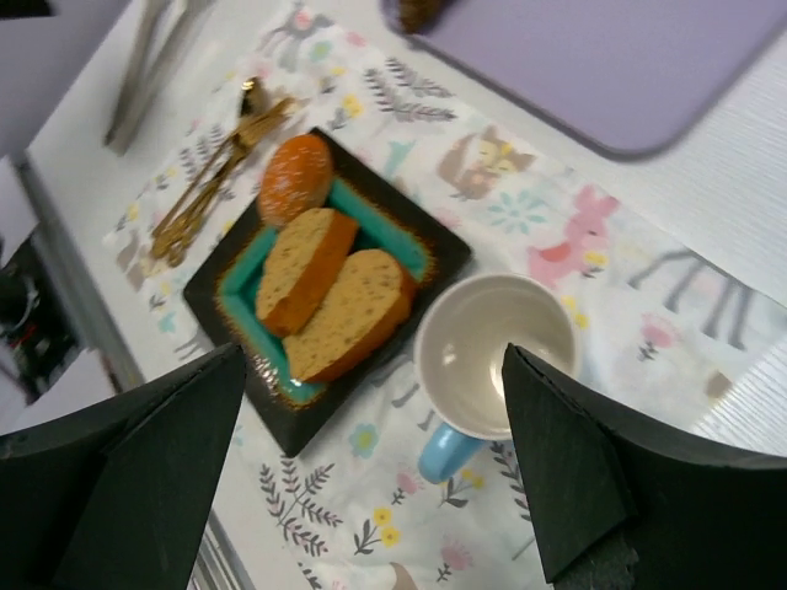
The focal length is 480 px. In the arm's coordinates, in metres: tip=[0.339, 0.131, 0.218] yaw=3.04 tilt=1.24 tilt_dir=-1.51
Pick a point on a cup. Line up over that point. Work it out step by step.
Cup: at (487, 312)
Going straight down, the gripper lands at: (474, 397)
Offset right in the image ≈ 0.008 m
Offset up in the image ≈ 0.045 m
Image right, in the arm's axes = (cos(yaw), sin(yaw)) = (cos(3.04), sin(3.04)) = (-0.995, 0.101)
Image up, in the arm's axes = (-sin(yaw), cos(yaw)) = (-0.101, -0.995)
Move = offset right * image right + offset up * image up = 0.008 * (-0.995, 0.101) + 0.045 * (-0.101, -0.995) = (-0.013, -0.044) m
Target = tip + move = (0.339, 0.131) + (-0.013, -0.044) = (0.326, 0.087) m
Distance to move = sqrt((-0.013)^2 + (-0.044)^2) = 0.046 m
Already lined up (within 0.02 m)? 0.046 >= 0.02, so no
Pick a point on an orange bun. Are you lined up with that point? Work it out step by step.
Orange bun: at (299, 172)
Going straight down, the gripper lands at: (474, 397)
Offset right in the image ≈ -0.146 m
Offset up in the image ≈ 0.191 m
Image right, in the arm's axes = (cos(yaw), sin(yaw)) = (cos(3.04), sin(3.04)) = (-0.995, 0.101)
Image up, in the arm's axes = (-sin(yaw), cos(yaw)) = (-0.101, -0.995)
Move = offset right * image right + offset up * image up = -0.146 * (-0.995, 0.101) + 0.191 * (-0.101, -0.995) = (0.126, -0.205) m
Target = tip + move = (0.339, 0.131) + (0.126, -0.205) = (0.465, -0.074) m
Distance to move = sqrt(0.126^2 + (-0.205)^2) = 0.241 m
Lined up (within 0.02 m)? 0.241 >= 0.02, so no
